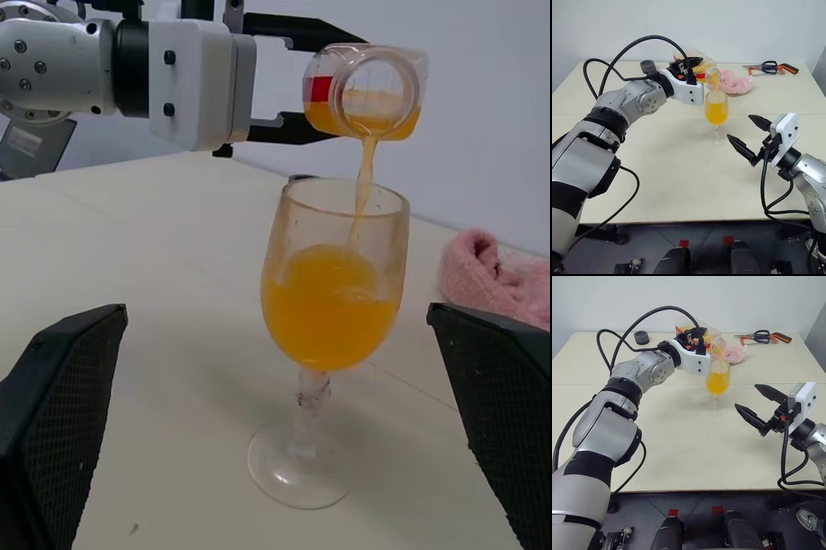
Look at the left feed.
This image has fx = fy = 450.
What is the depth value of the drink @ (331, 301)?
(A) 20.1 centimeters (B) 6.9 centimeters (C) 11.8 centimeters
A

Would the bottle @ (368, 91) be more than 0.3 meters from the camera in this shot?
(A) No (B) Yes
A

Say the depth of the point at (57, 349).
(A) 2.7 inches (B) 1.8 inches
A

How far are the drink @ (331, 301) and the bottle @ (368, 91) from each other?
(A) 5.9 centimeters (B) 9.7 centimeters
B

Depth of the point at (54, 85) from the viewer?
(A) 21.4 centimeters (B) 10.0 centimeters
A

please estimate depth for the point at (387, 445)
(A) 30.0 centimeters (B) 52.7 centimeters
A

